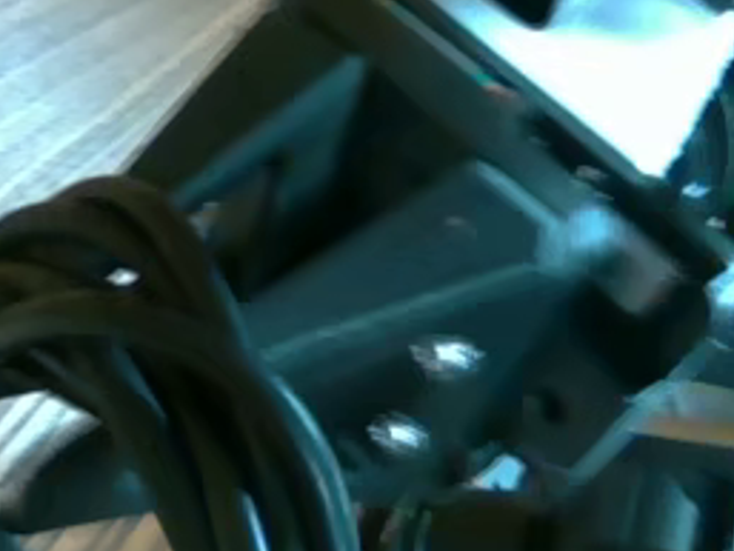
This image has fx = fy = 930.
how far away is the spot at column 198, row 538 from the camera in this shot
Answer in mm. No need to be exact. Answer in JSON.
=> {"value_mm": 79}
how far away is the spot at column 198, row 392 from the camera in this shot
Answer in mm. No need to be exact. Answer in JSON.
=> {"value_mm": 85}
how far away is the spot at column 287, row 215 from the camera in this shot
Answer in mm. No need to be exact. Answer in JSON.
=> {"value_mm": 133}
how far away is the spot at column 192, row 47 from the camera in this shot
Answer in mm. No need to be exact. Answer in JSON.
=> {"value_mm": 392}
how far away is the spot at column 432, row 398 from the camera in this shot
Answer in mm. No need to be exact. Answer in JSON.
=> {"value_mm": 135}
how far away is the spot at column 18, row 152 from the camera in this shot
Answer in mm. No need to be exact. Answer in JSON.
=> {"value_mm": 318}
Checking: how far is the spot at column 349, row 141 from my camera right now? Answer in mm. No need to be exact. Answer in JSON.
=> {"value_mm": 133}
